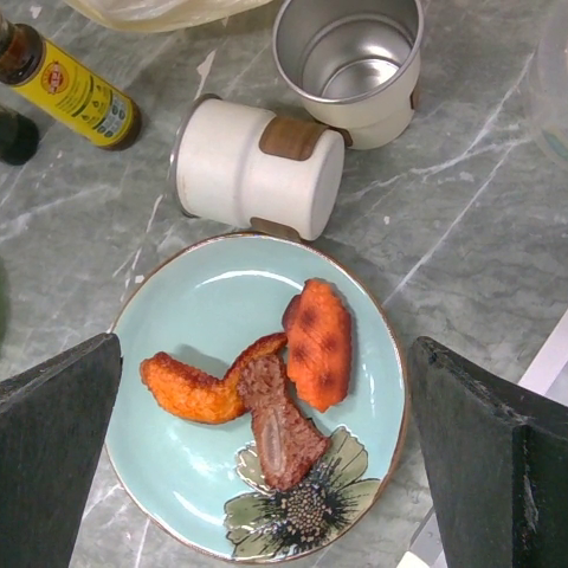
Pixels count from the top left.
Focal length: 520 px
The photo shows the light blue plate at <205, 307>, relative to the metal cup at <348, 42>, on the left.
In image terms, the vertical direction the metal cup at <348, 42> must move to reach the white cup at <257, 160> is down.
The metal cup at <348, 42> lies, in relation to the white cup at <257, 160>, on the right side of it in the image.
Considering only the image's vertical axis, the way the light blue plate at <205, 307> lies from the metal cup at <348, 42> is down.
